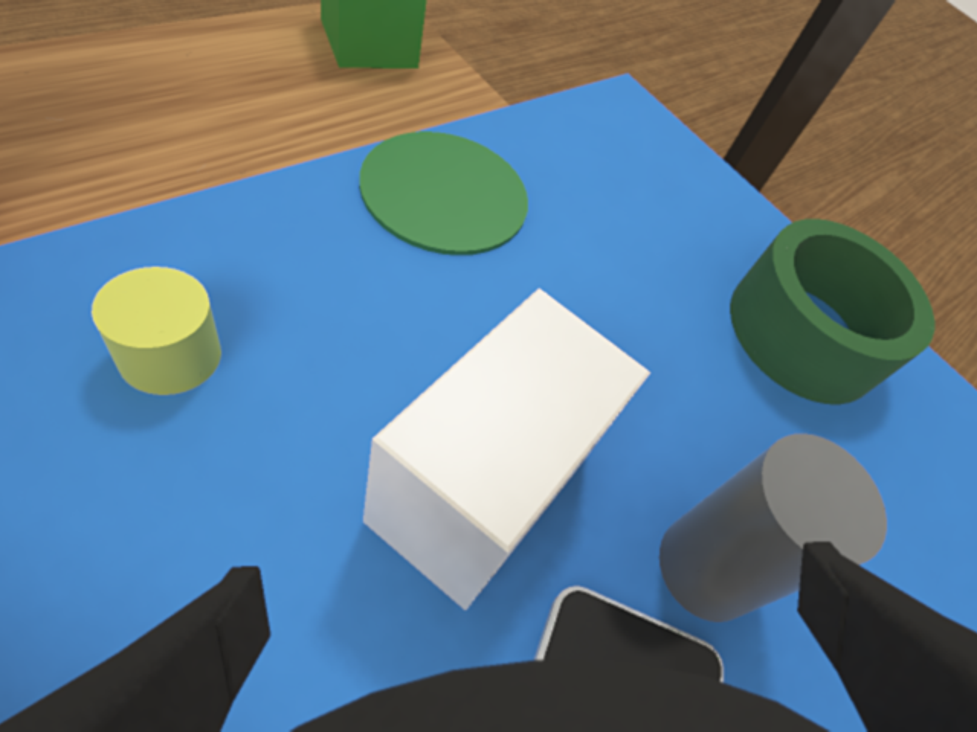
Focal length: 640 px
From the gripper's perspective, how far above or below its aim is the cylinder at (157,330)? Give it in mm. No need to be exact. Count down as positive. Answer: -26
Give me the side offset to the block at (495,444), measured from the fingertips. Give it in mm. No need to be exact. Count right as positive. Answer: -12
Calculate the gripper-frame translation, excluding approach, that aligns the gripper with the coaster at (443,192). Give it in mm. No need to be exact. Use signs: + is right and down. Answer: -48, -77
